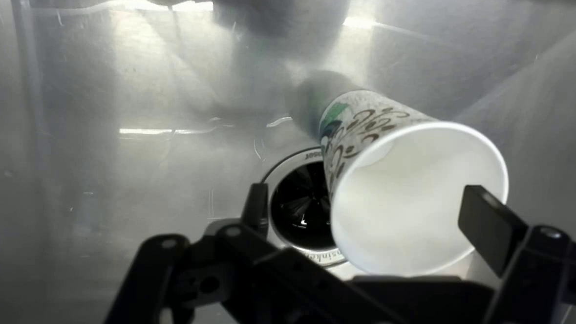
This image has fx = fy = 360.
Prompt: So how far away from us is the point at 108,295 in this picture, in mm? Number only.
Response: 309

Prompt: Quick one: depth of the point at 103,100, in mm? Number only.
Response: 246

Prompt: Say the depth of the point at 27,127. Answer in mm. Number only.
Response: 247

